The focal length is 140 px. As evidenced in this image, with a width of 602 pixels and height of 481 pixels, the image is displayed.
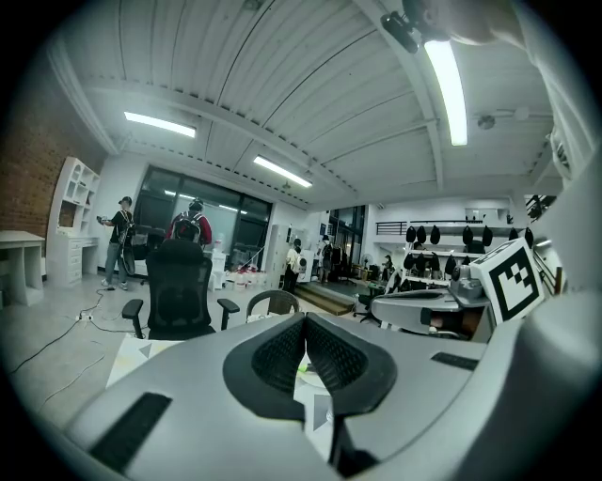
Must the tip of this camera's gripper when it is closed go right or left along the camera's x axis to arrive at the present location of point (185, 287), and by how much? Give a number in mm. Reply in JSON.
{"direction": "left", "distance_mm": 884}

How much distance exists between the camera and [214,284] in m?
2.753

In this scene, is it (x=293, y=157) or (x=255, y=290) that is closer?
(x=293, y=157)

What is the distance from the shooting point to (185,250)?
886mm

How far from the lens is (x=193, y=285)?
0.903 m

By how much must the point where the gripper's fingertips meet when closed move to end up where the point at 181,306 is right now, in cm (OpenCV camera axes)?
(-90.5, 41.8, 69.1)

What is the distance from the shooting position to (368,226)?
4740 mm

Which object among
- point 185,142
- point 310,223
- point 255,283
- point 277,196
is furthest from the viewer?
point 310,223

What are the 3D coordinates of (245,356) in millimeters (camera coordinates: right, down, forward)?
(-26, 50, 50)

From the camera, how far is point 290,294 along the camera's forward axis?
1479mm

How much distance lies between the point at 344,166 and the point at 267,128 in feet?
5.053

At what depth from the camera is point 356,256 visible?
4914mm

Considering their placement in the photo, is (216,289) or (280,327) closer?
(280,327)

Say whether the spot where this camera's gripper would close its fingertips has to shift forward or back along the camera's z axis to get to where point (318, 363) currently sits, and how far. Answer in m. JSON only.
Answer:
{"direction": "back", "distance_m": 0.029}

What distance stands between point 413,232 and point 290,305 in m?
2.060

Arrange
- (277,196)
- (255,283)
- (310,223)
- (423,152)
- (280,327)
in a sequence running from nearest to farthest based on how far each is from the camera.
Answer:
(280,327) < (423,152) < (255,283) < (277,196) < (310,223)

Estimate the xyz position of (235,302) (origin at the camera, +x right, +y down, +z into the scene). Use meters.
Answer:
(-1.285, 1.129, 2.440)

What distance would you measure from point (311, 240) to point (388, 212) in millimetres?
2912

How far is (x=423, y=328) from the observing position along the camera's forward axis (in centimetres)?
10.5

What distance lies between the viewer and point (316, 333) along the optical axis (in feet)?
0.283

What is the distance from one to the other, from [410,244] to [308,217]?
10.764 ft

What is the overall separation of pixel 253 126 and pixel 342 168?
5.788 feet

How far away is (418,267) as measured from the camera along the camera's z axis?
1.769 meters

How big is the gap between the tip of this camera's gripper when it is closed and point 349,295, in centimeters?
370.1

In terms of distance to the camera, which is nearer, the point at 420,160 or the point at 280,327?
the point at 280,327

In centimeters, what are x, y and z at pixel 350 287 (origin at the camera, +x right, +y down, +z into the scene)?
(144.0, 136.1, 413.9)

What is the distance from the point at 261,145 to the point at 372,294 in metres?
3.474
